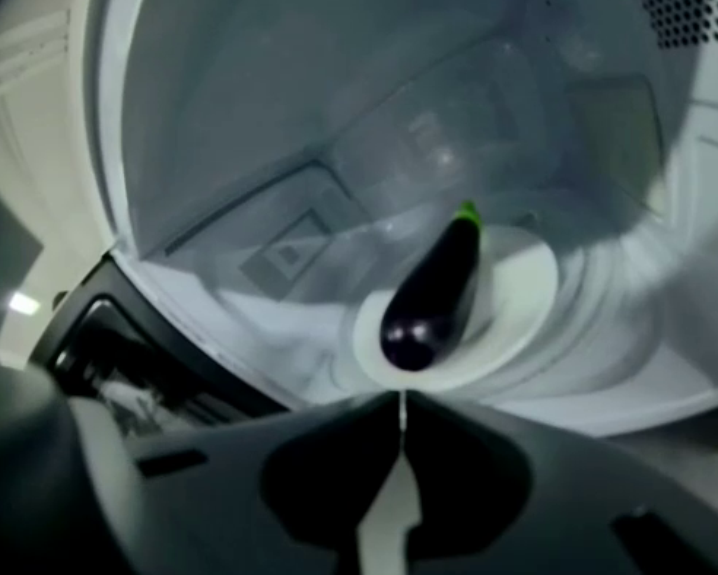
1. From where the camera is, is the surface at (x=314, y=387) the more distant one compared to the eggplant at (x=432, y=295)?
yes
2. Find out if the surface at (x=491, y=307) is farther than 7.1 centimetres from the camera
yes
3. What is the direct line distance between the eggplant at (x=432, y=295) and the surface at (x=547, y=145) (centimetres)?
21.9 centimetres
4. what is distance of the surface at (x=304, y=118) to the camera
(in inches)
7.3 inches
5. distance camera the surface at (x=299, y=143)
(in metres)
0.224 metres
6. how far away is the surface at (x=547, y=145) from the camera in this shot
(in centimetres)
14.6 centimetres
